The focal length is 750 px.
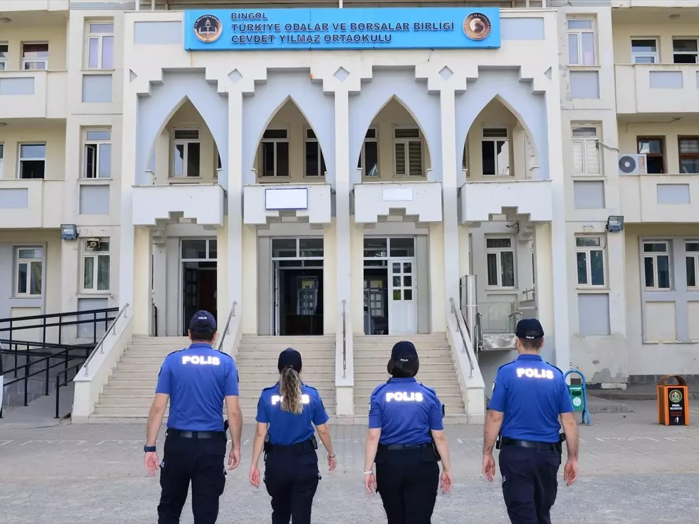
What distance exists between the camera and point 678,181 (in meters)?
21.2

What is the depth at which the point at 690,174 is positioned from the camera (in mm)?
21307

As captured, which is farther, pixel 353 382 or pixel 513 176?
pixel 513 176

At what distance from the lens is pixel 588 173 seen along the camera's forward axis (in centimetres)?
2101

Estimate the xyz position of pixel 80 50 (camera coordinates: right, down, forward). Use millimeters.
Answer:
(-7592, -5973, 20999)

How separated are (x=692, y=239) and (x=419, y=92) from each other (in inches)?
390

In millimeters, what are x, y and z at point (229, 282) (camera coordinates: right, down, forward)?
(-2936, 512, 18204)

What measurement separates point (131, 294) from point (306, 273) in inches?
218

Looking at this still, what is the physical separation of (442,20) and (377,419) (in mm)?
15420

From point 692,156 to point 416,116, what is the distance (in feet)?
31.0

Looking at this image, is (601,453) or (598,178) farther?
(598,178)

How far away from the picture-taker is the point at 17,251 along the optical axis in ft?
73.1

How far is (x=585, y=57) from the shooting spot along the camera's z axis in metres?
21.4

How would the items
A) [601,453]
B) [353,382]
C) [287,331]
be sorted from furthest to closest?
1. [287,331]
2. [353,382]
3. [601,453]

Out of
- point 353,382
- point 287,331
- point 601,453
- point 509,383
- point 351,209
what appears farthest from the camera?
point 287,331

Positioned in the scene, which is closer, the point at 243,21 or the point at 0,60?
the point at 243,21

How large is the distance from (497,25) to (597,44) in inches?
168

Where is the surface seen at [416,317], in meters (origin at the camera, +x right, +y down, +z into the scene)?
(1.85, 1.53, 20.58)

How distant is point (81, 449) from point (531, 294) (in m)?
12.5

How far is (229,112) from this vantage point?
1861cm

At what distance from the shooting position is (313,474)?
5.41 metres

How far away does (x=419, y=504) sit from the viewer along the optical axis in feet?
16.4

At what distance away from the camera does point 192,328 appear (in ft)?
18.5
